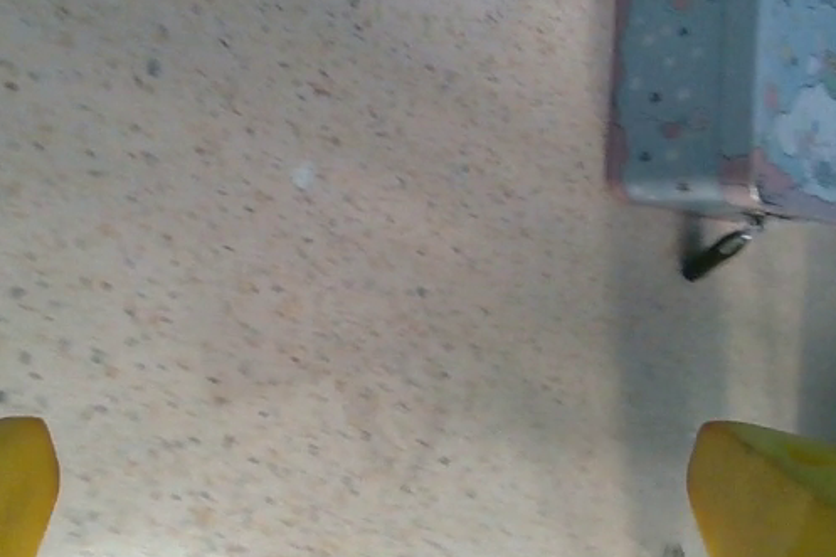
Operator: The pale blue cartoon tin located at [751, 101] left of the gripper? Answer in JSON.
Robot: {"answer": false}
